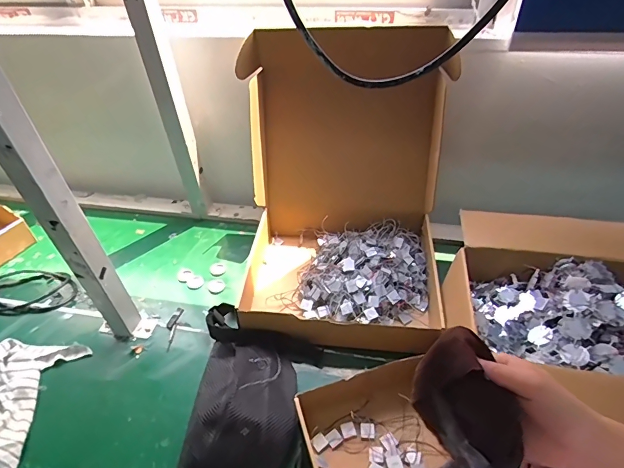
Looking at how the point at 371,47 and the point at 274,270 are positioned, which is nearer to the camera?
the point at 371,47

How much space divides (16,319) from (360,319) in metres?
0.670

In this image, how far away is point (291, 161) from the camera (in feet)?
2.933

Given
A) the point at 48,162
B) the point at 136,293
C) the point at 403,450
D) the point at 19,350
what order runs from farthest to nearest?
1. the point at 136,293
2. the point at 19,350
3. the point at 403,450
4. the point at 48,162

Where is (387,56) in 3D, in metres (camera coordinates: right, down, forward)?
(0.132, -0.309, 0.703)

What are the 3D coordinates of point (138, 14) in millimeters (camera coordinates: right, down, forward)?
(-293, -372, 681)

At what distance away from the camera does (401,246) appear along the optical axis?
82.6 cm

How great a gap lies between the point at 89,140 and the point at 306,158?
567 mm

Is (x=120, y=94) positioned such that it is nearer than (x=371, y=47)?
No

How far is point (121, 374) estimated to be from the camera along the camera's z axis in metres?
0.691

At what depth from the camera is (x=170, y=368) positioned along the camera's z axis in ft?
2.286

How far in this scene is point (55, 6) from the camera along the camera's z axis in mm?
885

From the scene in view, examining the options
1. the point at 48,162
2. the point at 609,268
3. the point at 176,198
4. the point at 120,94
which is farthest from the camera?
the point at 176,198

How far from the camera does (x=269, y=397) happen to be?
61.8 centimetres

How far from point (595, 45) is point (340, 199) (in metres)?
0.535

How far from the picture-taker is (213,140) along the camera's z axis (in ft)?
3.180

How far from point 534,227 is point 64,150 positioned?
43.52 inches

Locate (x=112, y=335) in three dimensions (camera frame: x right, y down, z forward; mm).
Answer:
(-372, 189, 751)

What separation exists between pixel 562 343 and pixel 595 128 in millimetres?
513

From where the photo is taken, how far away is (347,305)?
0.752 m

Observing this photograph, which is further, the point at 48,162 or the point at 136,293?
the point at 136,293

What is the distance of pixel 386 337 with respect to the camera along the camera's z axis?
26.24 inches

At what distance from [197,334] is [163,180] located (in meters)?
0.479
